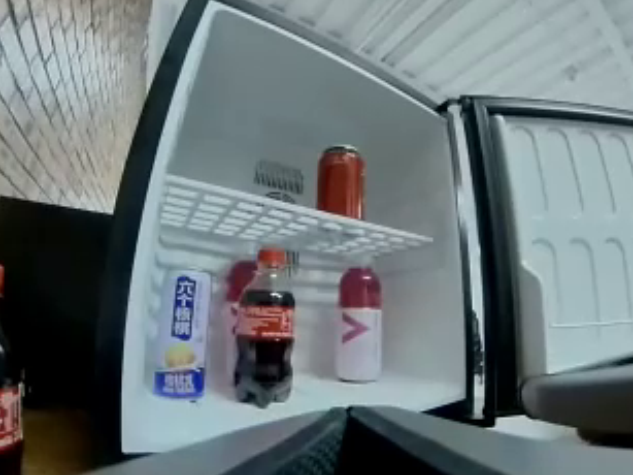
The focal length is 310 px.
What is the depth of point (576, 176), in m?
0.39
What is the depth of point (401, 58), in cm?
213.6
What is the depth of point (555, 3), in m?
1.46
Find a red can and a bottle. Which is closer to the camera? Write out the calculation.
Red can: at (341, 180), depth ≈ 39.8 cm
Bottle: at (262, 374), depth ≈ 28.9 cm
Depths: 28.9 < 39.8
Closer to the camera: bottle
